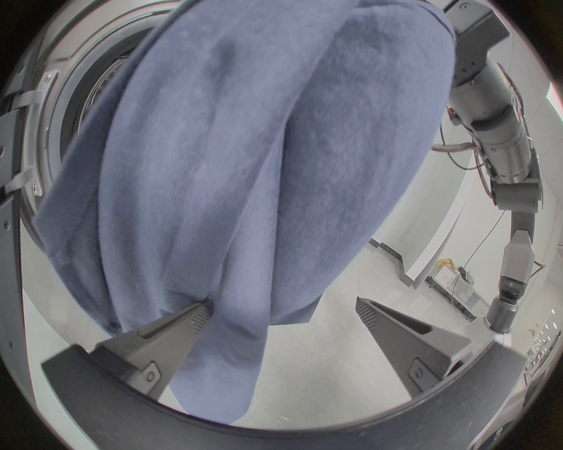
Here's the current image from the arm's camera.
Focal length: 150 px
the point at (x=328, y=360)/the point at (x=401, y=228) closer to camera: the point at (x=328, y=360)
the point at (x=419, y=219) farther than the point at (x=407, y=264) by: 13.1 inches
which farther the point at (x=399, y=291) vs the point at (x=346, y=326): the point at (x=399, y=291)
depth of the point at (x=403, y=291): 44.4 inches
